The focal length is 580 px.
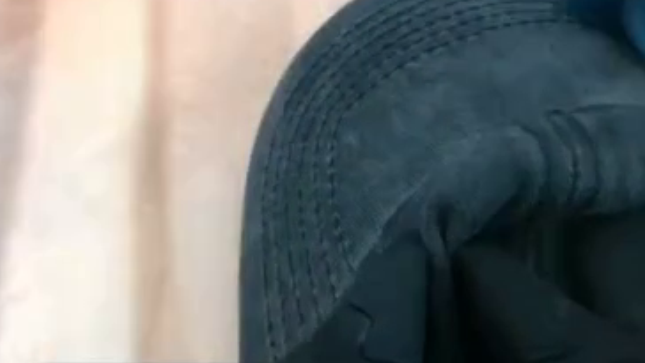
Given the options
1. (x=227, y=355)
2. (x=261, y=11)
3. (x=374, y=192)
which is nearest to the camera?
(x=374, y=192)

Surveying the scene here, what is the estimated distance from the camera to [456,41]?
136 mm

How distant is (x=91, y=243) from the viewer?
0.177 meters

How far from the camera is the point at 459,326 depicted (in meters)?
0.087

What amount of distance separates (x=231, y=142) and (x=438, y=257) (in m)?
0.108

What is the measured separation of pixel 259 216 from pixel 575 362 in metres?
0.083

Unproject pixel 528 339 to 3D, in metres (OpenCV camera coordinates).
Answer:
(0.023, 0.018, 0.063)

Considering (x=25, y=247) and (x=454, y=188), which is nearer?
(x=454, y=188)

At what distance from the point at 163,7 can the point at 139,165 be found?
0.071 metres

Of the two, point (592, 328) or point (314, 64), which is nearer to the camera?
point (592, 328)

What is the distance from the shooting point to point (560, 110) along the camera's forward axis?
0.400 feet

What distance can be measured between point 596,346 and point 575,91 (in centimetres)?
8.1

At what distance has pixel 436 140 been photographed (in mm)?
126

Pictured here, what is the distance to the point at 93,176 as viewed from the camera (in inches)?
7.43

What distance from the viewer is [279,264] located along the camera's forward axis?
0.125 metres

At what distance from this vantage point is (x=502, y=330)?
0.067 meters

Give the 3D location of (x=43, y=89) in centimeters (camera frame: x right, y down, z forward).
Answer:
(-9.8, -3.3, 21.0)

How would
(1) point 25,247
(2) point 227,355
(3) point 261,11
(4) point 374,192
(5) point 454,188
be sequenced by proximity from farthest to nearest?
(3) point 261,11 → (1) point 25,247 → (2) point 227,355 → (4) point 374,192 → (5) point 454,188

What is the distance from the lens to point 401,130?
0.423ft

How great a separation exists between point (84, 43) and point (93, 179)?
2.43 inches

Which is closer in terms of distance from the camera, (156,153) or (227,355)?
(227,355)

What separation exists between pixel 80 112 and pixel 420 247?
151 mm

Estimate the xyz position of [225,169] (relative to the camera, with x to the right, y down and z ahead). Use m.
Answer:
(-0.030, -0.004, 0.183)
